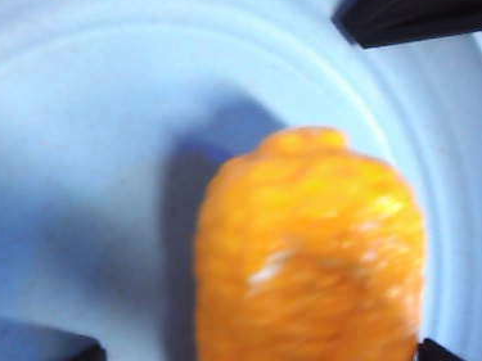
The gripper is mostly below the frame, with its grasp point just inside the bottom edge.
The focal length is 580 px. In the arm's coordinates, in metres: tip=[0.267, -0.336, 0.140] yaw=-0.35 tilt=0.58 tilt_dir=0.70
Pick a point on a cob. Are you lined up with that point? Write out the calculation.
Cob: pixel (309, 320)
Spot straight below the gripper: (268, 357)
Error right in the picture: about 0.001 m
Error up in the picture: about 0.008 m
Picture right, in the arm's axes = (cos(yaw), sin(yaw)) = (cos(-0.35), sin(-0.35)) = (0.939, -0.343)
Picture up, in the arm's axes = (-sin(yaw), cos(yaw)) = (0.343, 0.939)
Move = error right * picture right + error up * picture up = 0.001 * (0.939, -0.343) + 0.008 * (0.343, 0.939) = (0.004, 0.007) m
Goal = tip + move = (0.267, -0.336) + (0.004, 0.007) = (0.271, -0.329) m
Length of the move = sqrt(0.004^2 + 0.007^2) = 0.008 m
Lined up (within 0.02 m)? 0.008 < 0.02, so yes
